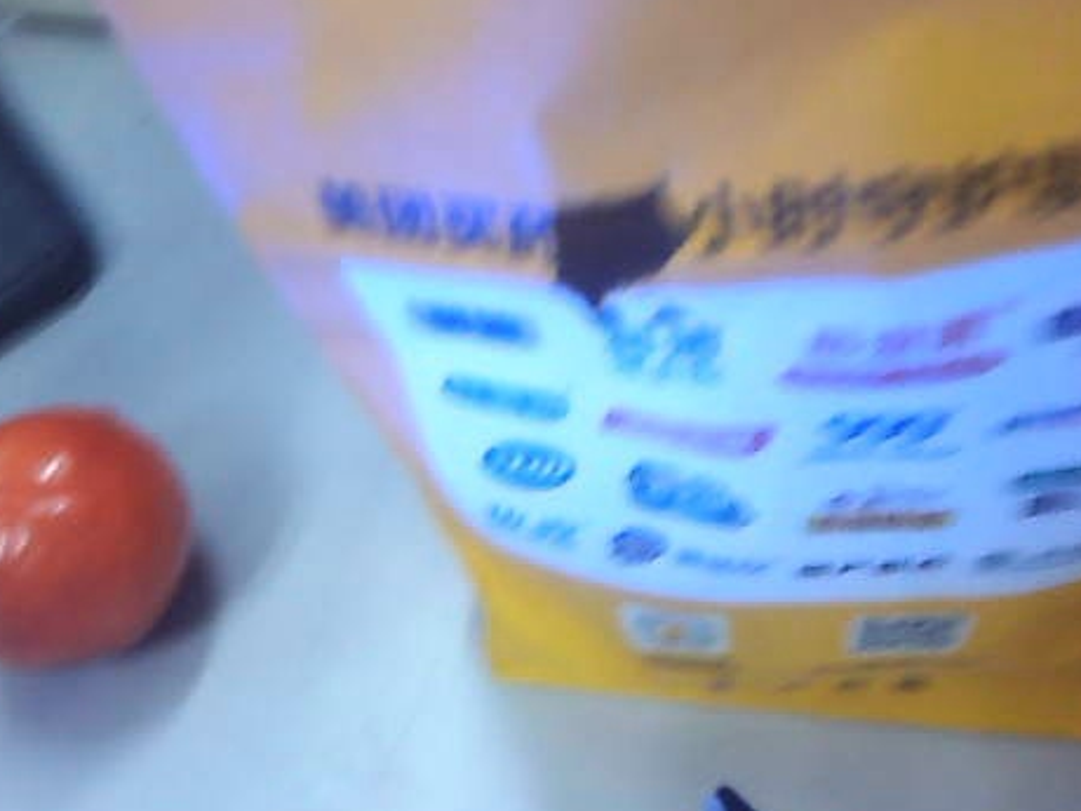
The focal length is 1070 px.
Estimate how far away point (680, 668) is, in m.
0.236
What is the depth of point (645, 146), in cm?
11.0
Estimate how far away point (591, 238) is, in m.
0.123
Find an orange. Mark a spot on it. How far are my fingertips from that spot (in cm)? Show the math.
Where the fingertips would meet: at (291, 807), depth ~ 9.6 cm
Orange: at (55, 539), depth ~ 29.4 cm
Forward = object depth - fingertip depth = 29.4 - 9.6 = 19.8 cm
Right of the fingertips ~ -8.4 cm
Down from the fingertips ~ 0.4 cm
Total distance = sqrt(forward**2 + right**2 + down**2) = sqrt(19.8**2 + (-8.4)**2 + 0.4**2) = 21.5 cm
